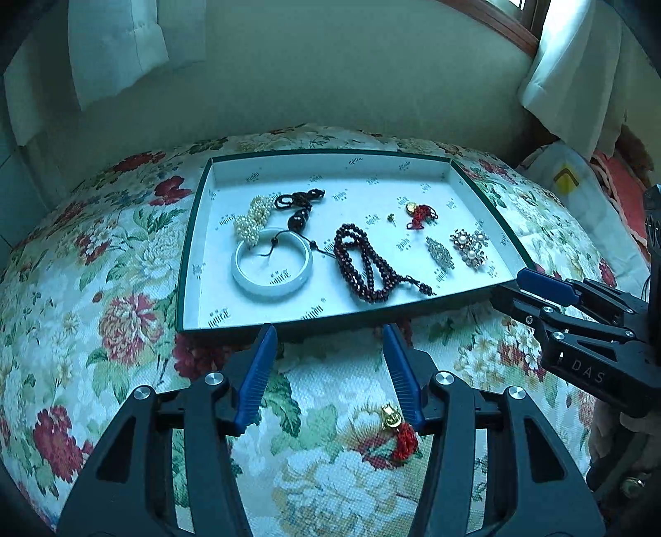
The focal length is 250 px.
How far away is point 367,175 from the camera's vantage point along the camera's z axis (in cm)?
31.9

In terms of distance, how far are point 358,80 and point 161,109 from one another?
0.41m

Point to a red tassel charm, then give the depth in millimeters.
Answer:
[419,215], 265 millimeters

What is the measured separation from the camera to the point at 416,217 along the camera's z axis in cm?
26.4

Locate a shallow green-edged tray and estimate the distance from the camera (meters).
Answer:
(198, 231), 0.207 meters

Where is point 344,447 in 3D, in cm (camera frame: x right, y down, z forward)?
(0.9, 11.8, 13.6)

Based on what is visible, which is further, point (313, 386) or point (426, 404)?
point (313, 386)

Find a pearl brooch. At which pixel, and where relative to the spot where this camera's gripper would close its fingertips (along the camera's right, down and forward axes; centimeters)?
[469,247], offset (14.9, -5.5, 11.3)

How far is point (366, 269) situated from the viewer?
0.720 feet

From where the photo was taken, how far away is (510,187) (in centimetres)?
39.2

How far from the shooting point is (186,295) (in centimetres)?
16.2

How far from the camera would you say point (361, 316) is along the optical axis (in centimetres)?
16.5

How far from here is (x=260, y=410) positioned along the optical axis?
0.14m

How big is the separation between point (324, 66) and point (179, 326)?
502mm

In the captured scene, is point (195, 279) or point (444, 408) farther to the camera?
point (195, 279)

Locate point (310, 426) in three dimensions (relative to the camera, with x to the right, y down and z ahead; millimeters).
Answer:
(-13, 105, 143)

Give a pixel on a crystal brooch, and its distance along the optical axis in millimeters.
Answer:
(440, 253), 237 millimeters

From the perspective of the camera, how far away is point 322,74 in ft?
1.31

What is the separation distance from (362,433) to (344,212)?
0.21 m

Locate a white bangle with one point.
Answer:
(271, 264)

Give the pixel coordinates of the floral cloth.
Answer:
(103, 330)

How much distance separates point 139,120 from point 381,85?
1.685ft
